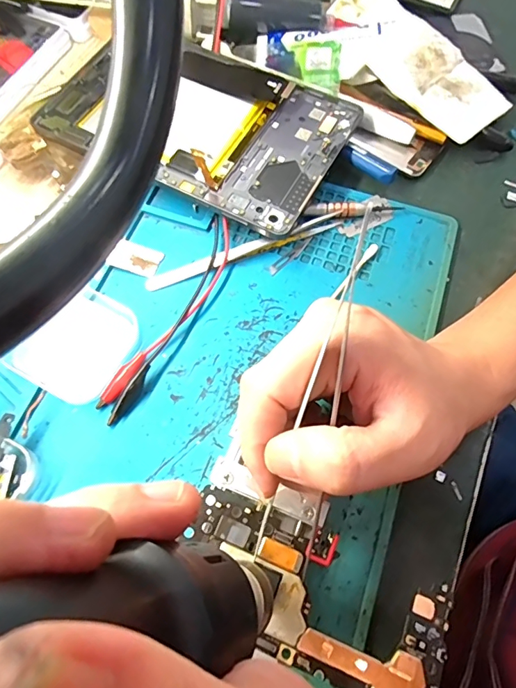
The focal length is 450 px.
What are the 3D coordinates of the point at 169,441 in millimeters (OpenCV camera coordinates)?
(-49, 54, 248)

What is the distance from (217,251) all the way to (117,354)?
9.0cm

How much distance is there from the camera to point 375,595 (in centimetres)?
21.9

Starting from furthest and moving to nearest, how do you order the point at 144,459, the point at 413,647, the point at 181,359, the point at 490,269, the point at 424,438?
the point at 490,269 > the point at 181,359 > the point at 144,459 > the point at 413,647 > the point at 424,438

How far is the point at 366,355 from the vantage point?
0.166 metres

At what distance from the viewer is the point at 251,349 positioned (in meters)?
0.270

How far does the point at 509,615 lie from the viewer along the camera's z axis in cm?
28.1

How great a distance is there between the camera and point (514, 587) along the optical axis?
28.8 centimetres

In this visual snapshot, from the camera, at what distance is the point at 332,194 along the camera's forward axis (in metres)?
0.316

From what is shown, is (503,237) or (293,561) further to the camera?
(503,237)

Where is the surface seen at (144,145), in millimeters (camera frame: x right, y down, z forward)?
(-27, -47, 105)

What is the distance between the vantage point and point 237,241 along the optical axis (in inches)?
11.88

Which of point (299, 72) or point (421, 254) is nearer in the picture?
point (421, 254)

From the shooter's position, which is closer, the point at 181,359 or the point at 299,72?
the point at 181,359

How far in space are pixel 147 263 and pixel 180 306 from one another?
0.038 meters

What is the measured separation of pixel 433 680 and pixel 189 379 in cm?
18.0

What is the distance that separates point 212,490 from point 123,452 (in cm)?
6.2

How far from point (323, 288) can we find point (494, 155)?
0.174 meters

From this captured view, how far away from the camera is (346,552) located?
22.7 cm

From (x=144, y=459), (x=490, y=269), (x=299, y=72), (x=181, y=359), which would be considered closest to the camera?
(x=144, y=459)

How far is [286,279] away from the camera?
0.290 metres

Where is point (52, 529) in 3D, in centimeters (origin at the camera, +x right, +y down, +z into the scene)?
(-3.5, 3.1, 7.5)

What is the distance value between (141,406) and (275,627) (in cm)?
13.1
